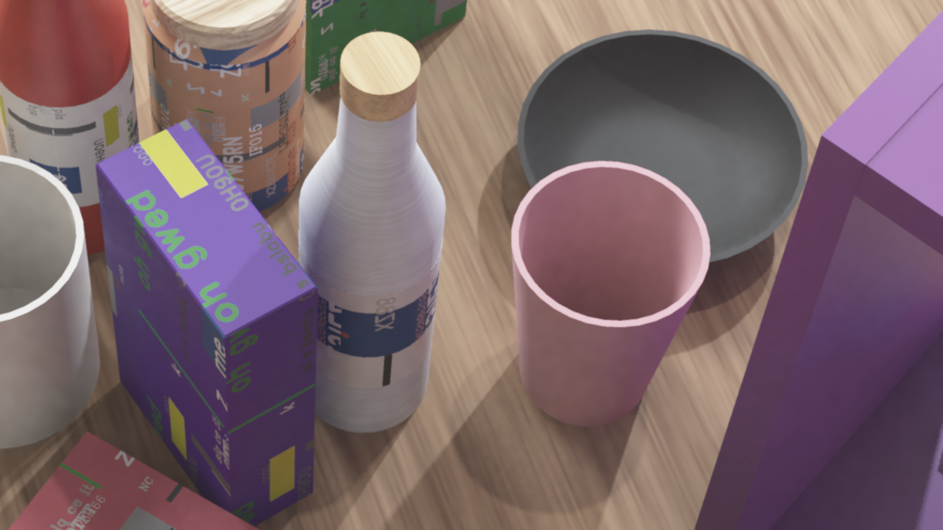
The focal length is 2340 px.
Depth reading at the bottle located at x=373, y=243? (Unit: cm) Just the number.
93.4

Let me check the distance from the cup located at x=603, y=271 to the bottle located at x=373, y=243. (Unit: cm) Just the number.
16.7

Tell me the distance from the viewpoint to the box located at x=211, y=324. (Unit: cm) Just the number.
88.8

In this picture, how far from the camera is the bowl located at x=673, y=127? (Unit: cm) Just the number.
115.8

the cup located at x=603, y=271 further than 43 centimeters from cam
(yes/no)
Yes.

Give me the range from the camera to pixel x=812, y=107. (Unit: cm) Just the number.
117.6

